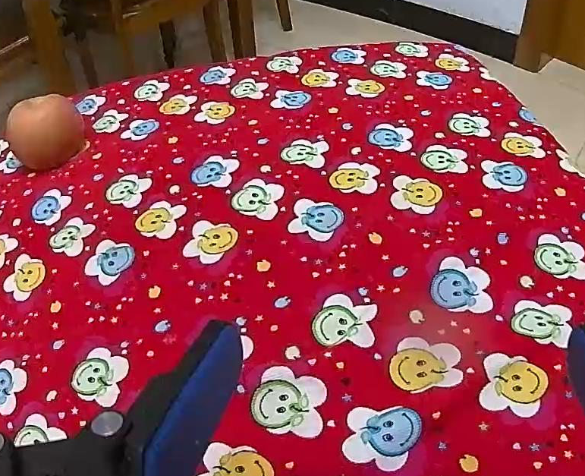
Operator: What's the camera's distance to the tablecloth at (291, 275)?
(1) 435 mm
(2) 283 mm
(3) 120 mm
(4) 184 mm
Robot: (2) 283 mm
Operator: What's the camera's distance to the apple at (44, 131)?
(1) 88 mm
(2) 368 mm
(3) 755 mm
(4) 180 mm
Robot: (2) 368 mm
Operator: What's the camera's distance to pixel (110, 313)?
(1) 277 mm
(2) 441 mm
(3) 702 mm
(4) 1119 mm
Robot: (1) 277 mm
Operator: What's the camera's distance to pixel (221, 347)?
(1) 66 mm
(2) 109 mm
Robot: (2) 109 mm
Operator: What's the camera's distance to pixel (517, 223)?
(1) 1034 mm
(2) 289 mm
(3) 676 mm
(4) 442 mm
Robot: (2) 289 mm
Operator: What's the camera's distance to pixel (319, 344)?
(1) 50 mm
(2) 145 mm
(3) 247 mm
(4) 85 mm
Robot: (3) 247 mm
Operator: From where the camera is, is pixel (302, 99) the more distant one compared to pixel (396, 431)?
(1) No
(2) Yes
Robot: (2) Yes
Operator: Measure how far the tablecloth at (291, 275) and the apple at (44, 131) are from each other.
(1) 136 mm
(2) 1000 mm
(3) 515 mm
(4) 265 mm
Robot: (4) 265 mm
